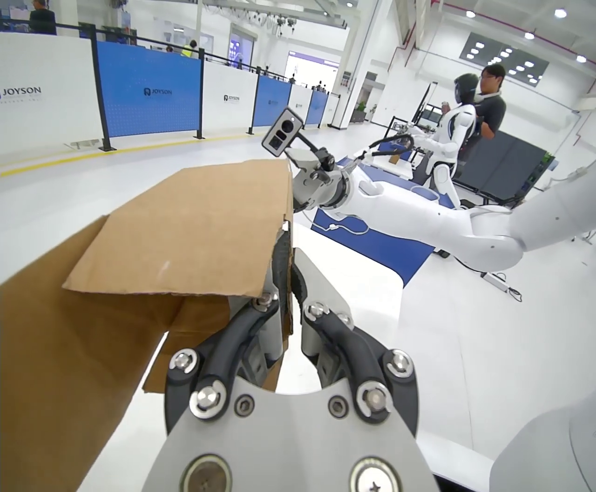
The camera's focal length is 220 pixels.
Query: Taking 7 feet as the threshold, is pixel column 508, row 143 beyond it from the camera? (Y/N)
Result: Y
Query: Pixel column 292, row 96 or pixel column 238, row 120, which one's closer?
Result: Pixel column 238, row 120
Query: Compute the depth of pixel column 220, row 143 in camera coordinates. Answer in feet. Round it.
Result: 11 feet
Query: Who's closer to the camera, pixel column 417, row 322 or pixel column 74, row 109?
Result: Pixel column 417, row 322
Query: Tell me the distance between the camera and pixel column 512, row 153. Answer in feet. Round it.
Result: 13 feet
